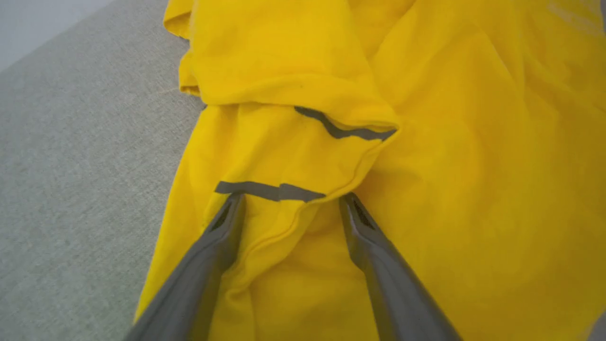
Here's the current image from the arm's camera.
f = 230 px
Prompt: What's the camera's distance to pixel (408, 282)? (in inches)
Response: It's 2.4 inches away.

Prompt: From the camera's point of view, which is nearer: pixel (174, 49) or the garment seen at (449, 165)?
Response: Looks like the garment seen at (449, 165).

Prompt: Find the distance between pixel (341, 196) and the camera. (in inches)
Response: Roughly 3.8 inches.

Prompt: How far is pixel (101, 83) from where the picture was taken? (in inches)
Response: It's 6.2 inches away.

Prompt: Pixel (495, 227) nearer to the lens than pixel (76, 48)?
Response: yes

Prompt: What's the depth to pixel (352, 106)? (in inches)
Response: Maybe 3.9 inches.

